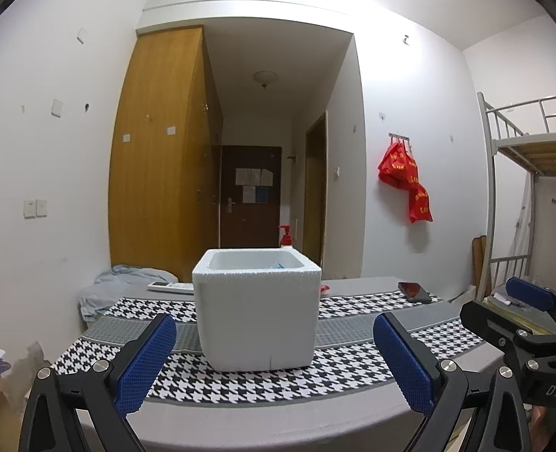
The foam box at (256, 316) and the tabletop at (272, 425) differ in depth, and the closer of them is the tabletop.
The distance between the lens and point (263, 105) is 348 centimeters.
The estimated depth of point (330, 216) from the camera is 230 centimeters.
